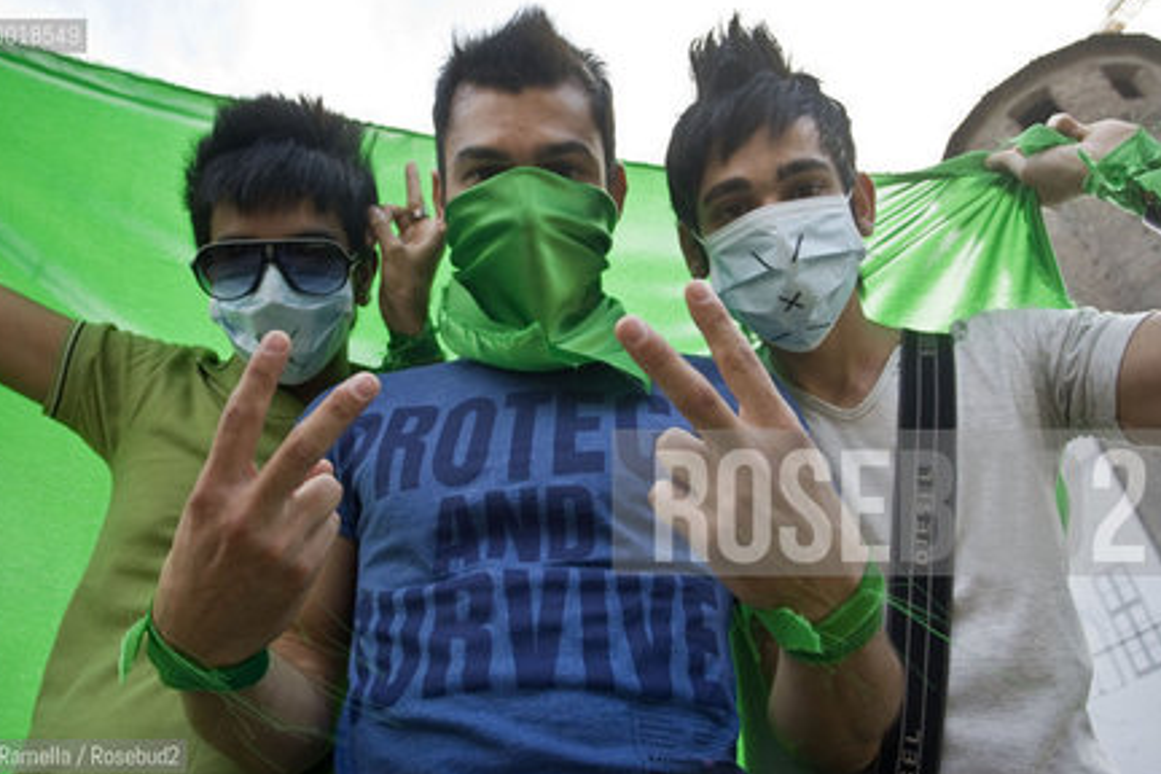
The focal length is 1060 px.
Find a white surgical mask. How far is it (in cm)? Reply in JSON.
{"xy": [788, 270], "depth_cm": 96.0}
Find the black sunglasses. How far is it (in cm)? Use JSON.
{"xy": [288, 259], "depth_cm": 99.2}
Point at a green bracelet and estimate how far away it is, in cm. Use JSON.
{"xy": [184, 665], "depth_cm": 63.8}
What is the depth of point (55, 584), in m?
1.118
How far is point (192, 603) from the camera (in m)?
0.628
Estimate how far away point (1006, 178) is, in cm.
125.0
